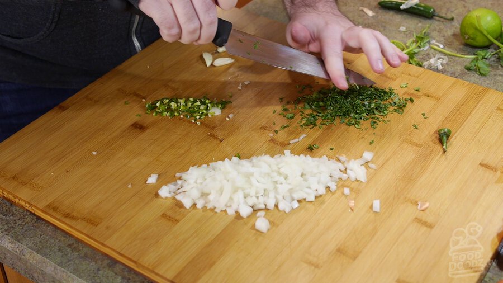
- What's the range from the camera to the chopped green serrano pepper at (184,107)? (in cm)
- 97.9 centimetres
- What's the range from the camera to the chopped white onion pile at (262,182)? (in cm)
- 86.8 centimetres
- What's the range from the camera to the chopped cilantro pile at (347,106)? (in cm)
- 97.7 centimetres
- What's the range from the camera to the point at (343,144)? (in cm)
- 93.5 centimetres
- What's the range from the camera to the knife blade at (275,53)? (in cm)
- 98.7 centimetres
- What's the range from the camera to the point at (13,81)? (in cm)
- 104.0 centimetres
